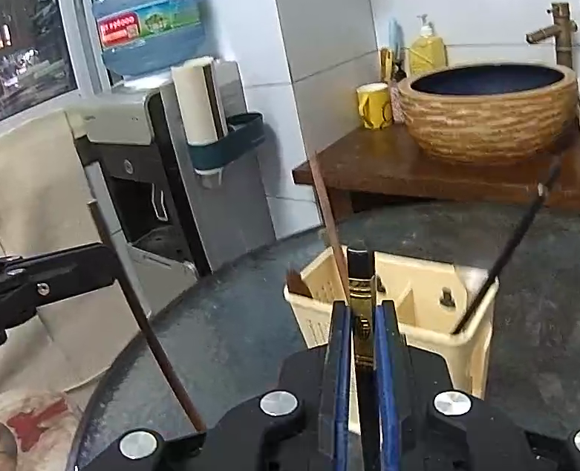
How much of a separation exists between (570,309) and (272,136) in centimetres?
82.1

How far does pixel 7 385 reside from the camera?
3.295 feet

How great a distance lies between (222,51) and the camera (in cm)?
106.4

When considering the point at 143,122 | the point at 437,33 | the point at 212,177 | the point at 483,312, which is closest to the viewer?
the point at 483,312

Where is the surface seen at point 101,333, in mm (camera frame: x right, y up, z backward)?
(-551, -287, -1227)

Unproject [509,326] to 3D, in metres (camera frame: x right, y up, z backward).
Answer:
(0.234, -0.103, -0.448)

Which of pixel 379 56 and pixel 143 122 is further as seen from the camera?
pixel 379 56

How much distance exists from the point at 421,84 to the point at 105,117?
2.416 ft

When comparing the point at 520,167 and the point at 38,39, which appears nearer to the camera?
the point at 520,167

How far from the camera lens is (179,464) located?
69 millimetres

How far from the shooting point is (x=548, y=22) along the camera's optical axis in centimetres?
89.4

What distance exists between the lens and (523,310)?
46.0cm

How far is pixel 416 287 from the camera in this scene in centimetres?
34.0

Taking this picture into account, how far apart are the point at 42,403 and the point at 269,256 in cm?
46.4

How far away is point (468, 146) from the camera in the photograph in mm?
778

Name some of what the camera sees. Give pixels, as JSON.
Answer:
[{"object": "beige utensil holder", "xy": [405, 304]}]

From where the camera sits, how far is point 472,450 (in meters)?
0.06

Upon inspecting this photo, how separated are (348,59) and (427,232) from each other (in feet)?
2.16
